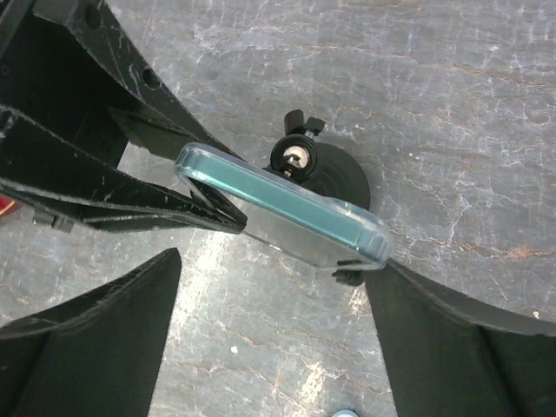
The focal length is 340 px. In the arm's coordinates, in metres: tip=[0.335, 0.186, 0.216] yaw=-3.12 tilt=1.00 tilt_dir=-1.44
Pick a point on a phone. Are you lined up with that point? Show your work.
Phone: at (327, 232)
Spot straight below the gripper: (308, 253)
Error right in the image ≈ 0.025 m
Error up in the image ≈ 0.006 m
Image right, in the arm's axes = (cos(yaw), sin(yaw)) = (cos(-3.12), sin(-3.12)) = (-1.000, -0.022)
Image up, in the arm's axes = (-sin(yaw), cos(yaw)) = (0.022, -1.000)
Move = error right · image right + error up · image up = 0.025 · (-1.000, -0.022) + 0.006 · (0.022, -1.000) = (-0.025, -0.007) m
Target = tip + move = (0.335, 0.186) + (-0.025, -0.007) = (0.310, 0.179) m
Length of the move = √((-0.025)² + (-0.007)²) = 0.026 m
Lined up (within 0.02 m)? 0.026 ≥ 0.02, so no
